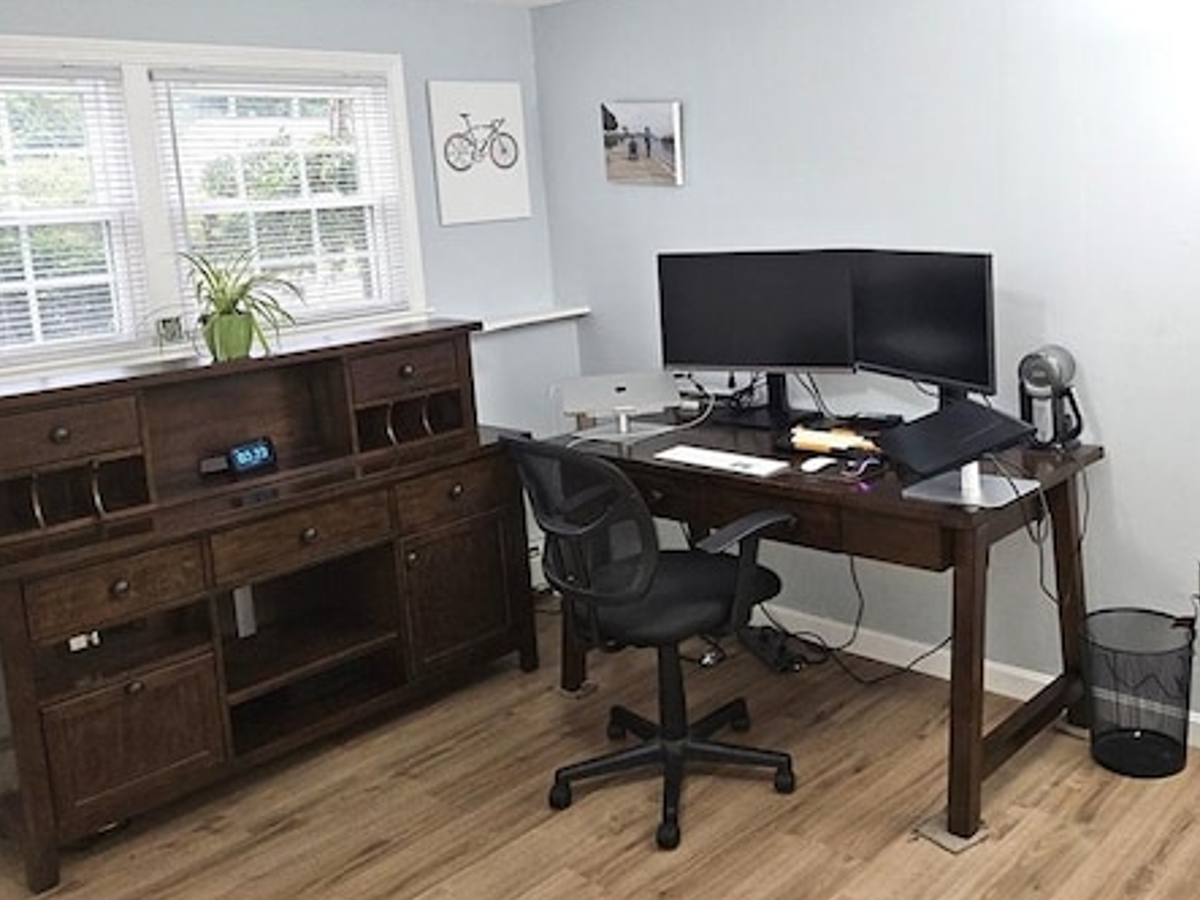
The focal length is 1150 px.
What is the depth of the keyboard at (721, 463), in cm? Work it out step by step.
Opposite edges: (661, 451), (784, 471)
Real size ≈ 33.6 cm
Size in pixels = √((784 − 661)² + (471 − 451)²) = 125 px
Depth = focal length × real size ÷ size in pixels = 1150 × 33.6 ÷ 125 = 309.1 cm
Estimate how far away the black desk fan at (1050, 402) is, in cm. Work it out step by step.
Opposite edges: (1043, 345), (1056, 447)
Real size ≈ 27.0 cm
Size in pixels = √((1056 − 1043)² + (447 − 345)²) = 103 px
Depth = focal length × real size ÷ size in pixels = 1150 × 27.0 ÷ 103 = 301.5 cm
